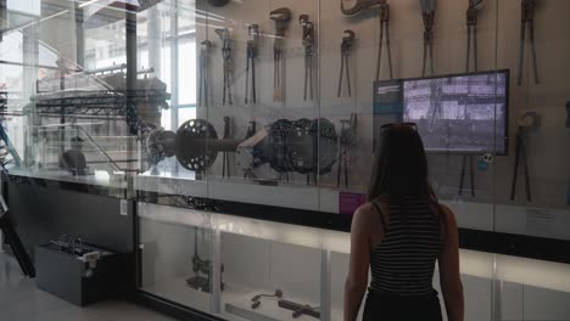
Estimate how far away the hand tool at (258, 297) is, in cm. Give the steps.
Opposite edges: (250, 305), (282, 291)
True size parallel to the image plane ≈ 25.3 cm
Apparent size = √((282 − 250)² + (305 − 291)²) = 35 px
Focal length ≈ 460 px
Depth = focal length × true size / apparent size = 460 × 25.3 / 35 = 332.5 cm
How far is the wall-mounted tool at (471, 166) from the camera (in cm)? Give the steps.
Opposite edges: (465, 153), (461, 195)
True size parallel to the image plane ≈ 22.8 cm
Apparent size = √((465 − 461)² + (195 − 153)²) = 42 px
Depth = focal length × true size / apparent size = 460 × 22.8 / 42 = 249.7 cm
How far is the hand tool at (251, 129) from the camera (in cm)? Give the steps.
Opposite edges: (252, 120), (248, 138)
True size parallel to the image plane ≈ 14.5 cm
Apparent size = √((252 − 248)² + (138 − 120)²) = 18 px
Depth = focal length × true size / apparent size = 460 × 14.5 / 18 = 370.6 cm
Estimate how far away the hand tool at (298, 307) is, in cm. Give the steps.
Opposite edges: (278, 305), (320, 315)
True size parallel to the image plane ≈ 29.6 cm
Apparent size = √((320 − 278)² + (315 − 305)²) = 43 px
Depth = focal length × true size / apparent size = 460 × 29.6 / 43 = 316.7 cm
